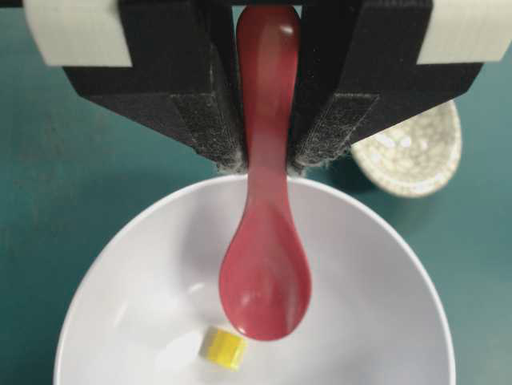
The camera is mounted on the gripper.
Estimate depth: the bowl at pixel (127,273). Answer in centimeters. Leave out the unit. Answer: 22.0
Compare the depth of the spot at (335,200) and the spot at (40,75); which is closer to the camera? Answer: spot at (335,200)
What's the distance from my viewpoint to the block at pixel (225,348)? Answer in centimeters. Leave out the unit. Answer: 24.2
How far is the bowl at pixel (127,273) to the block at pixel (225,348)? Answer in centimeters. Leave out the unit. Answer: 6.0
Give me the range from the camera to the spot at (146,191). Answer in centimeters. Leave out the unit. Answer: 27.2
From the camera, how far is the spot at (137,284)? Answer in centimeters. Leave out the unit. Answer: 22.8
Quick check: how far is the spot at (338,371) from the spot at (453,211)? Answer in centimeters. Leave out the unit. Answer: 11.6
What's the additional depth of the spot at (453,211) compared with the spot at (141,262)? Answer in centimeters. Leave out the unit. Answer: 7.3
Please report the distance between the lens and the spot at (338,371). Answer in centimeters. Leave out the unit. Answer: 24.7
